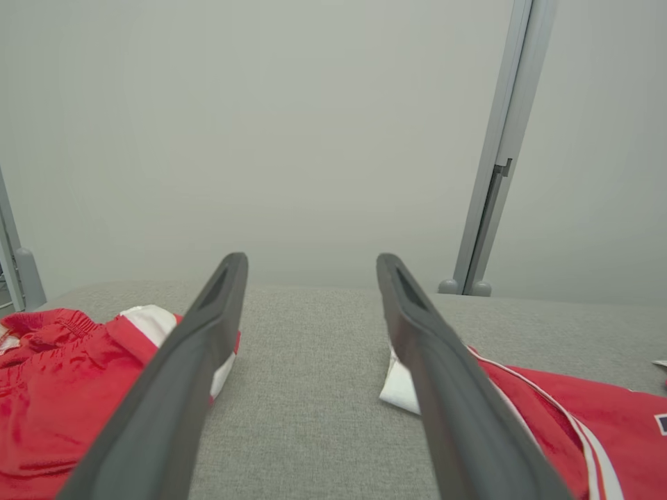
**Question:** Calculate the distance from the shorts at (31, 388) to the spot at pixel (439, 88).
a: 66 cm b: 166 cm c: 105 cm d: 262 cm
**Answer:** a: 66 cm

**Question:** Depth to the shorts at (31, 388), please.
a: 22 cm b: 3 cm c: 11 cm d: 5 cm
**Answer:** a: 22 cm

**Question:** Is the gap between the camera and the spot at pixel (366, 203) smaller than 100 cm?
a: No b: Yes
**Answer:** b: Yes

